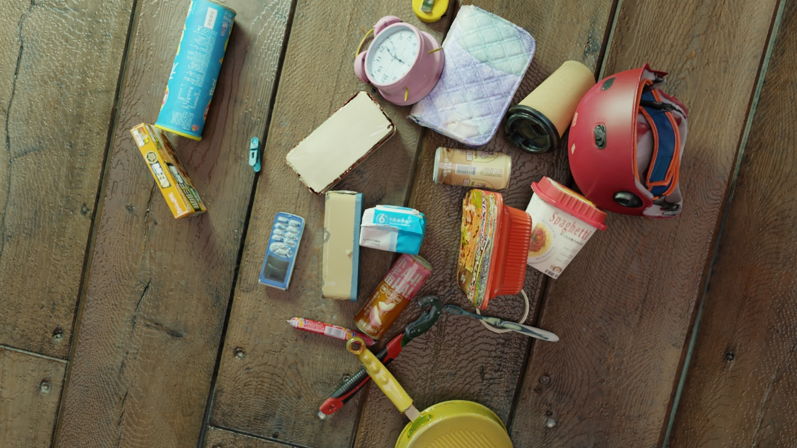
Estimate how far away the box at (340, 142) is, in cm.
89.1
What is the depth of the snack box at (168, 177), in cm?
90.1
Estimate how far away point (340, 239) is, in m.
0.867
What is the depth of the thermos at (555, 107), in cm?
86.8
